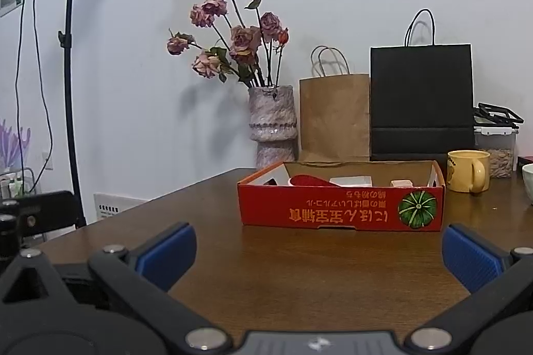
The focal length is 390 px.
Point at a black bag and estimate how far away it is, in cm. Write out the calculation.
Position in the image: (421, 86)
Edge pixels: (370, 91), (472, 89)
Apparent span = sqrt((472 - 370)^2 + (91 - 89)^2) = 102 px
True span ≈ 25.3 cm
Distance = focal length * true span / apparent span = 390 * 25.3 / 102 = 96.7 cm
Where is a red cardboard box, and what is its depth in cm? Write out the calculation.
Position in the image: (269, 202)
Edge pixels: (238, 196), (443, 196)
Apparent span = 443 - 238 = 205 px
True span ≈ 32.5 cm
Distance = focal length * true span / apparent span = 390 * 32.5 / 205 = 61.8 cm
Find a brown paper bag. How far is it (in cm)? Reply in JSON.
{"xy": [335, 125], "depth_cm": 102.4}
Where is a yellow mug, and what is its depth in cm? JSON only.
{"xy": [467, 165], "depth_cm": 75.9}
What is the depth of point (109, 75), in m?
1.358
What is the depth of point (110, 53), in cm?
134.8
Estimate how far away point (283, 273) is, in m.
0.445
